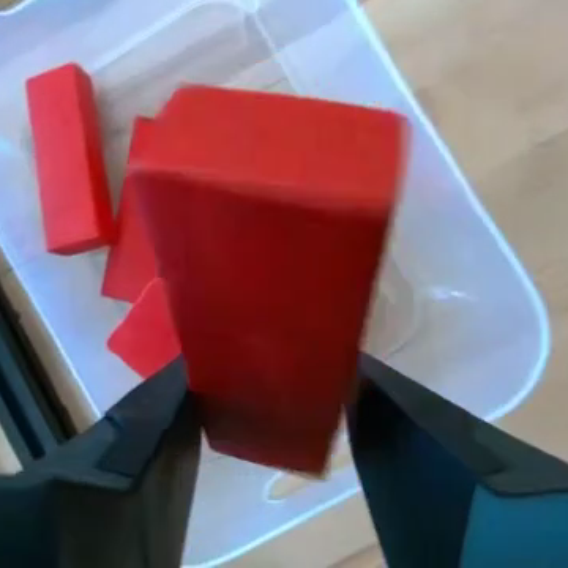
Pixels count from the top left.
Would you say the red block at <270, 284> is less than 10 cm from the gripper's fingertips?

Yes

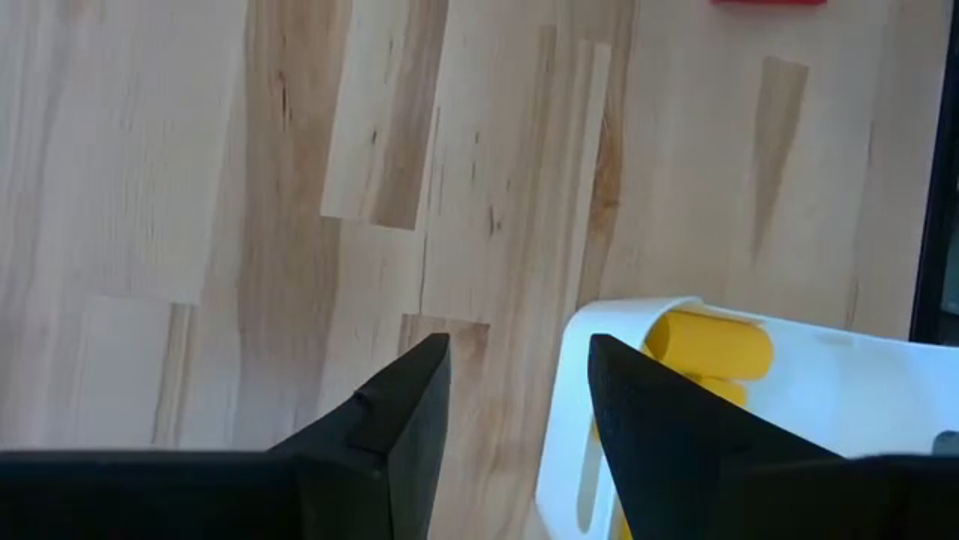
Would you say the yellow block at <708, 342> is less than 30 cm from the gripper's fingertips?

Yes

